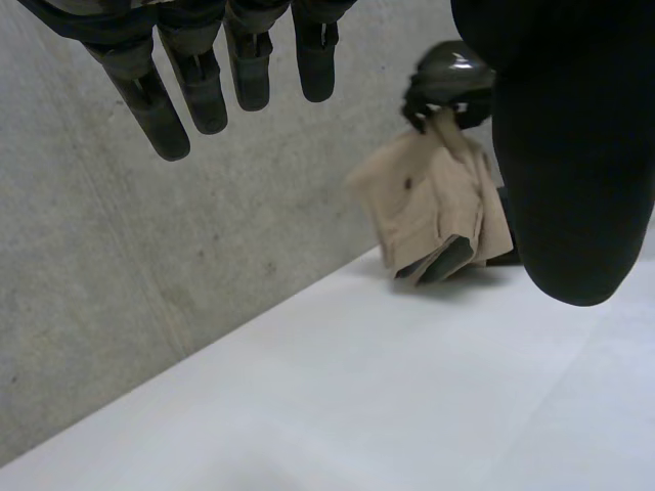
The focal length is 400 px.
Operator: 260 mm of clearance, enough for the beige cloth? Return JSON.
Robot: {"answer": true}
